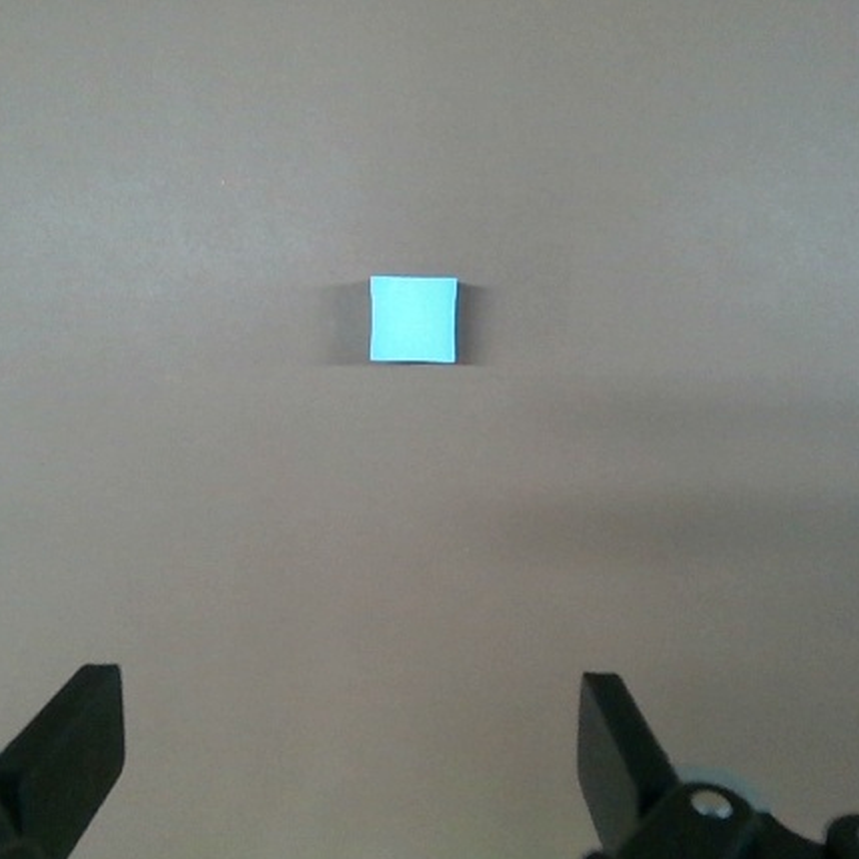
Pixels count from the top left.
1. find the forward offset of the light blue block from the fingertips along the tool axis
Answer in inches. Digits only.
15.5
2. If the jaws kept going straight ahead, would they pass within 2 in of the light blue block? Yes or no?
No.
